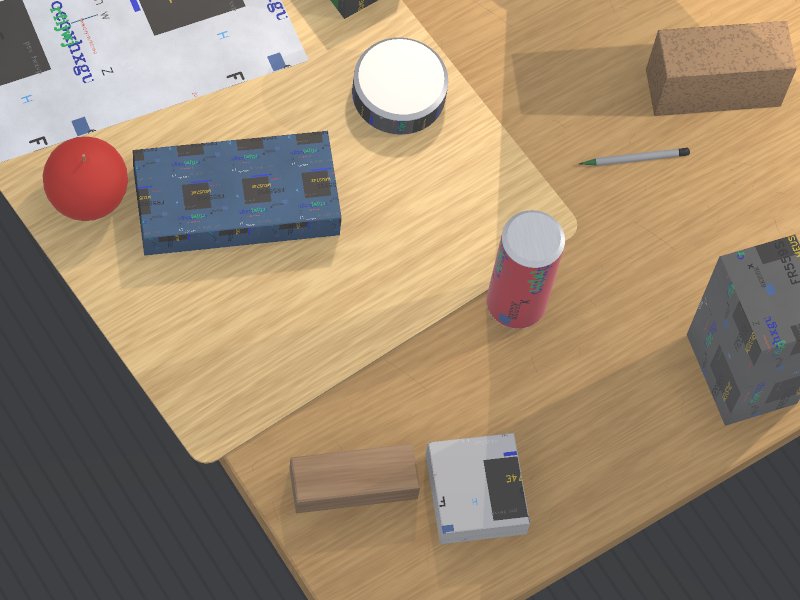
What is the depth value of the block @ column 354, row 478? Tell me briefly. In this image, the depth of the block @ column 354, row 478 is roughly 2.26 metres.
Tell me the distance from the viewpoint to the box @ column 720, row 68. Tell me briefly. Looking through the camera, the box @ column 720, row 68 is about 2.40 metres away.
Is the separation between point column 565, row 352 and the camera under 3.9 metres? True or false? True.
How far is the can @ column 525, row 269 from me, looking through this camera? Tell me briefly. The can @ column 525, row 269 sits 2.25 metres from the camera.
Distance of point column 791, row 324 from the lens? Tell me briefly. Measured from the camera, point column 791, row 324 is 2.20 metres away.
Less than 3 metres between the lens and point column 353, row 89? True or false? True.
